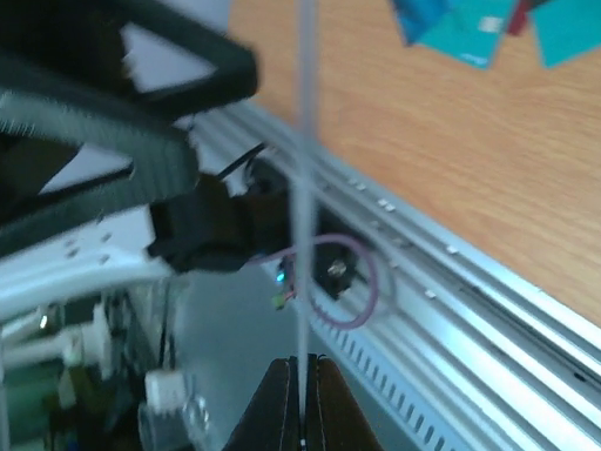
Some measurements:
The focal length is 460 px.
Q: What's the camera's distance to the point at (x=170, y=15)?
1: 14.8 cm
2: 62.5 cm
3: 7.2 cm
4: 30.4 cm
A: 1
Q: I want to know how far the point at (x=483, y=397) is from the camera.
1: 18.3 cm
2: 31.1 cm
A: 2
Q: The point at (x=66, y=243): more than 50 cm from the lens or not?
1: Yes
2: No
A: 2
